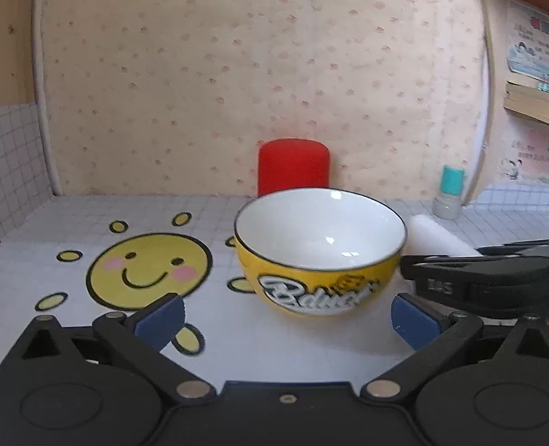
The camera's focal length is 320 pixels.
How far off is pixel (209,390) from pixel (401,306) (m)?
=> 0.089 meters.
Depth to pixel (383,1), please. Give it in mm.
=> 282 millimeters.
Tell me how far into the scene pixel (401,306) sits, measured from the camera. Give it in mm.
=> 121 millimeters.
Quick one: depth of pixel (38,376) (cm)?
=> 5.0 centimeters.
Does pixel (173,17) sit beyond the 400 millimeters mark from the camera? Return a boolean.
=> False
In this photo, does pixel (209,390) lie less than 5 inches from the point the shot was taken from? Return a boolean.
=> True
